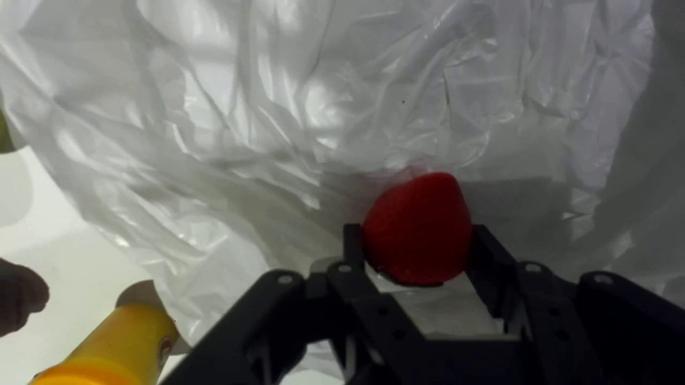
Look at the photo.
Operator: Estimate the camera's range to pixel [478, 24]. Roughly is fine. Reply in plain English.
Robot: It's about 146 mm away.
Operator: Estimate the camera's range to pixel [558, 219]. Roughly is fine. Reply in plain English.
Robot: It's about 176 mm away.
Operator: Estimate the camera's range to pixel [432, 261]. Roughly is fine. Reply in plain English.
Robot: It's about 149 mm away.
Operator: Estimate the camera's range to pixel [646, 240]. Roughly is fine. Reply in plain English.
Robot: It's about 183 mm away.
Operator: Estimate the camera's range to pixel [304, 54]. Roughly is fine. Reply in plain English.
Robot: It's about 150 mm away.
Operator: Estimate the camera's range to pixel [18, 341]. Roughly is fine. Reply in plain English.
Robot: It's about 224 mm away.
